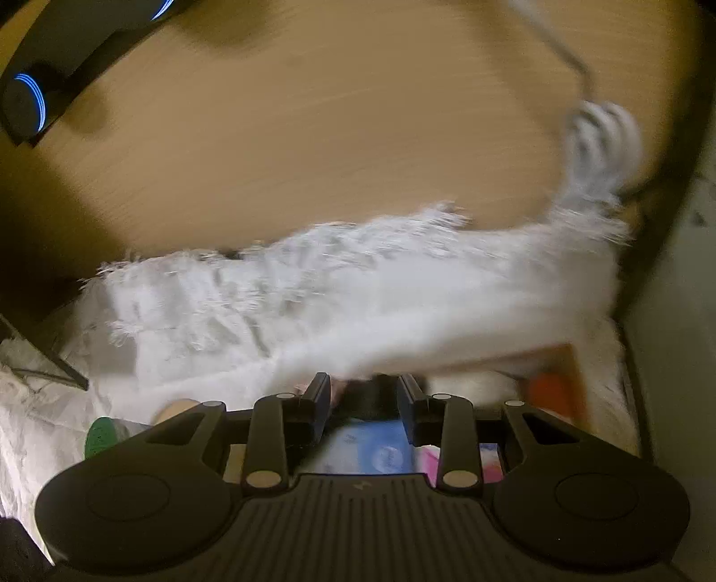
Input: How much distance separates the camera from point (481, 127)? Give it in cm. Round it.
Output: It's roughly 20 centimetres from the lens.
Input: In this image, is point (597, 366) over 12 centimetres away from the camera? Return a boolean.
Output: true
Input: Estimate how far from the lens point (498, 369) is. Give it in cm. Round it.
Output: Roughly 20 centimetres.
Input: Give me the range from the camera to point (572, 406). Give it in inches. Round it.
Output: Approximately 7 inches.
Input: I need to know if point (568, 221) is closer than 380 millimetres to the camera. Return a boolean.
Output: true
